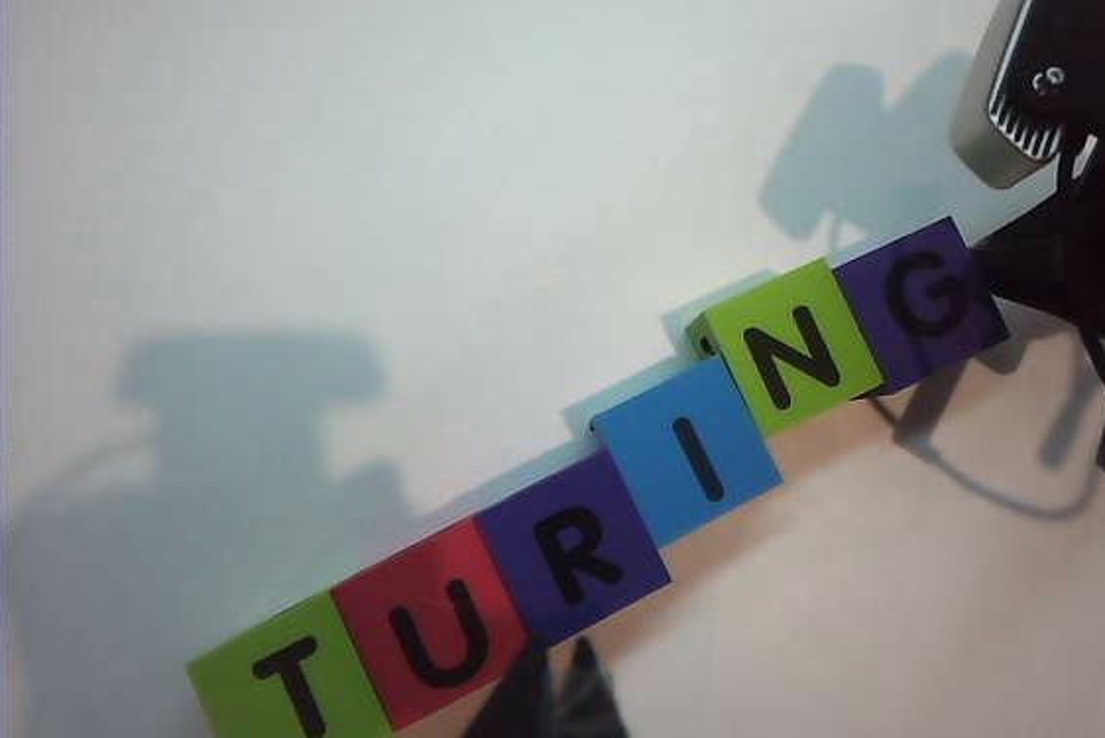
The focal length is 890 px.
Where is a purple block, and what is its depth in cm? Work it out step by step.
Location: (917, 292)
Endpoints: (885, 244), (943, 367)
Size in the image = sqrt((943 - 885)^2 + (367 - 244)^2) = 136 px
Actual size: about 4.9 cm
Depth = focal length * actual size / size in the image = 890 * 4.9 / 136 = 32.1 cm
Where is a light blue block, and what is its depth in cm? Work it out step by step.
Location: (687, 445)
Endpoints: (655, 388), (721, 514)
Size in the image = sqrt((721 - 655)^2 + (514 - 388)^2) = 142 px
Actual size: about 4.9 cm
Depth = focal length * actual size / size in the image = 890 * 4.9 / 142 = 30.7 cm
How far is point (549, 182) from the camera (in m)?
0.370
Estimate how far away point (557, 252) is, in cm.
36.6
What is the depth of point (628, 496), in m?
0.305
